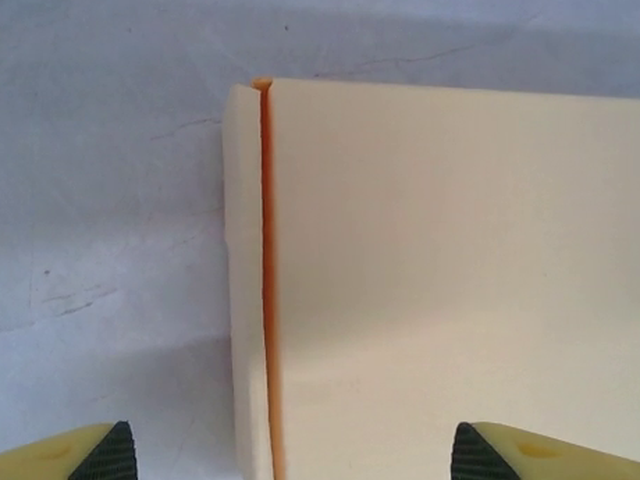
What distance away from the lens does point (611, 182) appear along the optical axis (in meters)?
0.159

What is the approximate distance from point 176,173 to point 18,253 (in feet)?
0.164

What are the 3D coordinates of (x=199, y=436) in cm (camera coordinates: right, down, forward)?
(-3.7, 6.0, 16.5)

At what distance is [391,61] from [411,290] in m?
0.085

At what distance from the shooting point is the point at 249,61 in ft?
0.553

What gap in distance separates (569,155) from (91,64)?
138 mm

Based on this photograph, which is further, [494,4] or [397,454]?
[494,4]

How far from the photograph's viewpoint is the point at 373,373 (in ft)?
0.437

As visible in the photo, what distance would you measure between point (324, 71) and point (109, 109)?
0.223 ft

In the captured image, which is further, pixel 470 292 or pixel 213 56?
pixel 213 56

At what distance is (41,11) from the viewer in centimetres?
15.0

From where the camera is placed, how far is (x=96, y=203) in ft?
0.509

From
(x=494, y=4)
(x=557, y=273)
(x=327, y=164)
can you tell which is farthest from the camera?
(x=494, y=4)

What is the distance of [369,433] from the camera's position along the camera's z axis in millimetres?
133

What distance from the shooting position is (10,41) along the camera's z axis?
147mm

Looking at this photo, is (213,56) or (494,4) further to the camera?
(494,4)

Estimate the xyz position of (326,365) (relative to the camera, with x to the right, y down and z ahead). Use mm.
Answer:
(1, 30, 129)

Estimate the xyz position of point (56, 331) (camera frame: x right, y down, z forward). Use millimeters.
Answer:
(-76, 26, 152)

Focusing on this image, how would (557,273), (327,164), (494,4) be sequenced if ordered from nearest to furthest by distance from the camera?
1. (327,164)
2. (557,273)
3. (494,4)

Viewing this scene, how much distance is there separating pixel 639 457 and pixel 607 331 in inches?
1.52

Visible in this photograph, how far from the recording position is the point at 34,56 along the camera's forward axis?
149mm

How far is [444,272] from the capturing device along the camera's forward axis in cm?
14.1

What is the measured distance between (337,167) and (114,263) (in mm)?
73
